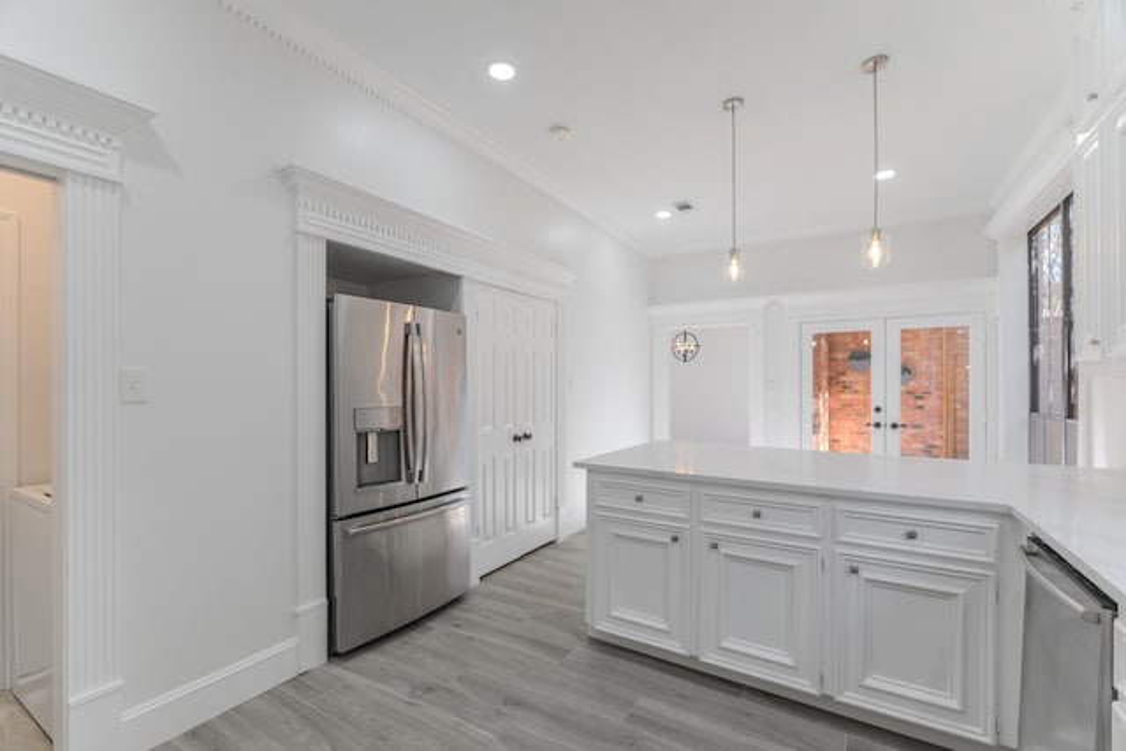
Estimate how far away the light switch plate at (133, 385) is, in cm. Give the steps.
Edge pixels: (133, 367), (133, 404)
Physical size ≈ 13.2 cm
Apparent size = 404 - 367 = 37 px
Focal length ≈ 500 px
Depth = focal length * physical size / apparent size = 500 * 13.2 / 37 = 178.4 cm
